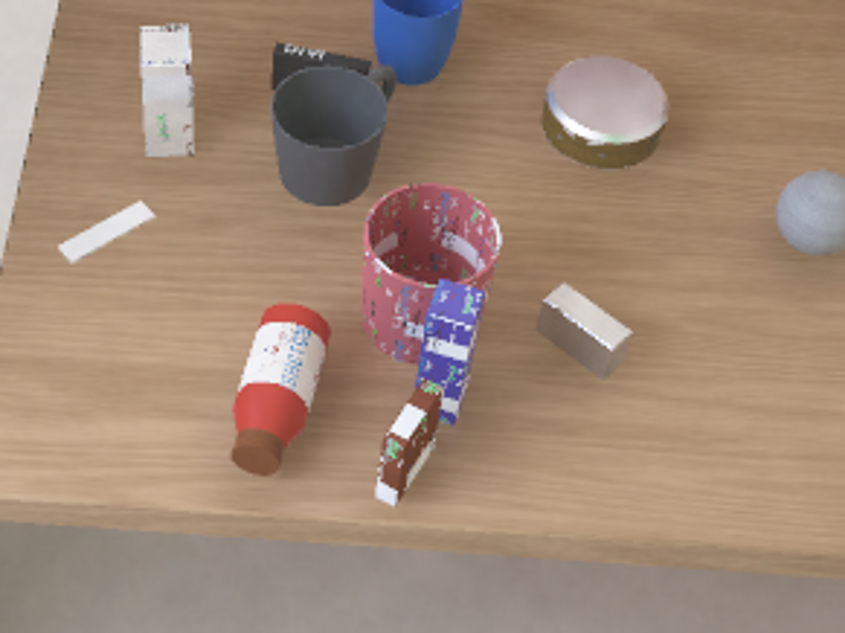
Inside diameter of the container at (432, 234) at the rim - 7.9 centimeters
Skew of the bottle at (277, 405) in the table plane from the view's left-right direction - 79°
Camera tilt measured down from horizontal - 52°
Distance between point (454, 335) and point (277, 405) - 11.3 centimeters
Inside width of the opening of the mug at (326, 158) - 7.5 centimeters
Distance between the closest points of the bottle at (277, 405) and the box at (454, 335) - 5.9 centimeters
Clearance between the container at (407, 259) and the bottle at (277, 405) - 2.8 centimeters
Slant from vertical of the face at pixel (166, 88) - 0°
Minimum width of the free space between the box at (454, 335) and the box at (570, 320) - 6.7 centimeters
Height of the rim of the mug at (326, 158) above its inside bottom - 6.2 centimeters
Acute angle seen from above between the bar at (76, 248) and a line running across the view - 41°
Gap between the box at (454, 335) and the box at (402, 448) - 1.7 centimeters
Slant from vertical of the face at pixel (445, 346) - 0°
